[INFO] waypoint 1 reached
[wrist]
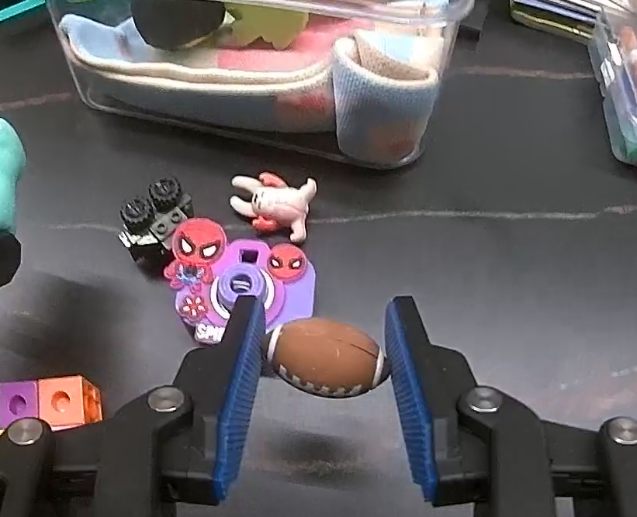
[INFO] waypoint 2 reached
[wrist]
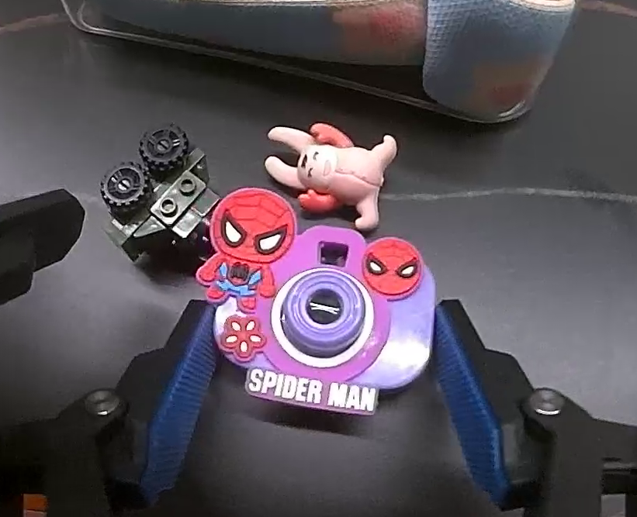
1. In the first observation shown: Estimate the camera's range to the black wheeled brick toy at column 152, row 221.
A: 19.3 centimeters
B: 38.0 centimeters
A: 19.3 centimeters
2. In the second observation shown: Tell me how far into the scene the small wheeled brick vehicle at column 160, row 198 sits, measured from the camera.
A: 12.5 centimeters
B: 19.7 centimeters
A: 12.5 centimeters
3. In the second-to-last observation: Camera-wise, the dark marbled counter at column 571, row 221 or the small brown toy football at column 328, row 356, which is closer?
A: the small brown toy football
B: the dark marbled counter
A: the small brown toy football
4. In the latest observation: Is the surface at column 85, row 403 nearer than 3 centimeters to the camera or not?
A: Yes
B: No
B: No
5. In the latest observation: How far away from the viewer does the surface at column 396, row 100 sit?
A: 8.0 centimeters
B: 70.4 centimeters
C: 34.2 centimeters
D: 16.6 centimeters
D: 16.6 centimeters
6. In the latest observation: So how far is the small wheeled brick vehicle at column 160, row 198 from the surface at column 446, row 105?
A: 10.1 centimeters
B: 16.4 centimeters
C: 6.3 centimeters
A: 10.1 centimeters
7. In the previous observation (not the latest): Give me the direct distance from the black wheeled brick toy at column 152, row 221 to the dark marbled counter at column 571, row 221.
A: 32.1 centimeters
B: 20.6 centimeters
B: 20.6 centimeters
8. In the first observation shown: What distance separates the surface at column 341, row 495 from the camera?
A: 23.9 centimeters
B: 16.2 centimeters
B: 16.2 centimeters
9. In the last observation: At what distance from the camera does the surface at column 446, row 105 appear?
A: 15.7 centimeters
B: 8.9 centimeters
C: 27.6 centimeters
A: 15.7 centimeters
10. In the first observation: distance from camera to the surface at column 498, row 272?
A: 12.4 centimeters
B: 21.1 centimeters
B: 21.1 centimeters
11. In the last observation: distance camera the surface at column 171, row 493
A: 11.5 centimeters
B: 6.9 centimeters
A: 11.5 centimeters
